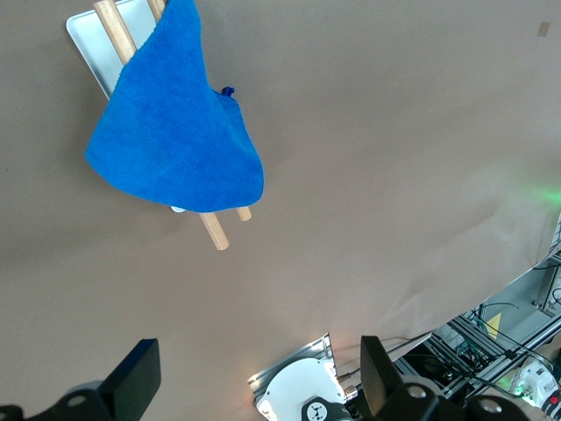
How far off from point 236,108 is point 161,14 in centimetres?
16.5

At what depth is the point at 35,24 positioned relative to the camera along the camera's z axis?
321 millimetres

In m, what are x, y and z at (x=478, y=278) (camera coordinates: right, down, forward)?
(0.537, 0.177, 0.929)

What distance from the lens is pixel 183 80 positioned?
279 mm

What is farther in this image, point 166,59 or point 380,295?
point 380,295

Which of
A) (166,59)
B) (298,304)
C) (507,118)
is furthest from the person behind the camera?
(507,118)

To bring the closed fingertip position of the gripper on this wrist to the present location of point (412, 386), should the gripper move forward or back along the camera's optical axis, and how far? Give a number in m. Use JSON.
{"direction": "back", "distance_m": 0.058}

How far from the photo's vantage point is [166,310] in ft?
1.702

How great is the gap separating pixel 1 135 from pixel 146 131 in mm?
188

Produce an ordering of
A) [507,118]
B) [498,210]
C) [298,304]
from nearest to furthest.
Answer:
[298,304] < [507,118] < [498,210]

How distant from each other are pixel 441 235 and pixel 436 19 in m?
0.441

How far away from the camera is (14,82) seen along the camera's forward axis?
0.332 m

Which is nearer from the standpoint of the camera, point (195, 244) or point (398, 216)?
point (195, 244)

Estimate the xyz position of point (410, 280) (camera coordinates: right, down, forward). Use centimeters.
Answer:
(29.5, 15.2, 78.3)

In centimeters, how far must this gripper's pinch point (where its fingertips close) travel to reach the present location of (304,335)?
56.5

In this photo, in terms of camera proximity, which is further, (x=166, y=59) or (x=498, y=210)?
(x=498, y=210)

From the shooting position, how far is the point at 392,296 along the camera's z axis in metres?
0.779

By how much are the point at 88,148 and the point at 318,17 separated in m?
0.325

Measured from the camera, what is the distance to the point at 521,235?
94.0cm

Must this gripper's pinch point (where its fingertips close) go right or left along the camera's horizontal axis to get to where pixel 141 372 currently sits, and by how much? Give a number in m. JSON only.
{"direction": "left", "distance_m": 0.045}

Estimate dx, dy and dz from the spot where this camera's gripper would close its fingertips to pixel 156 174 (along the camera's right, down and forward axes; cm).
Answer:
(-10.1, -9.8, 13.3)

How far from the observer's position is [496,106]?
2.196ft

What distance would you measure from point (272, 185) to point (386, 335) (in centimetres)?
54.3

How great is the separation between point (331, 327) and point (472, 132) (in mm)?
490

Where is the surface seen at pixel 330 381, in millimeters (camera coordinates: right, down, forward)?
(102, 358, 726)

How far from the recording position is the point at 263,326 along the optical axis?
24.76 inches

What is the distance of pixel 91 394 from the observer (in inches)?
4.20
